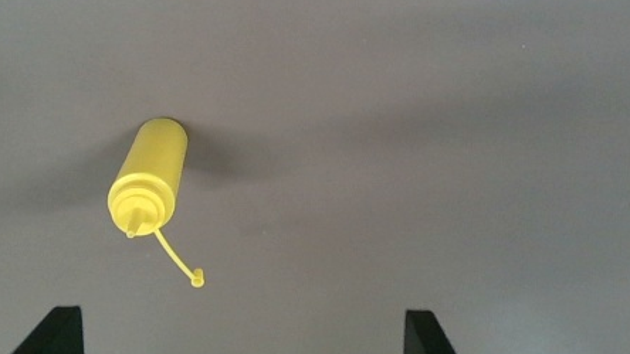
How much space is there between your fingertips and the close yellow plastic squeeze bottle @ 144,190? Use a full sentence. The close yellow plastic squeeze bottle @ 144,190 is located 22 cm from the end effector's fingertips.
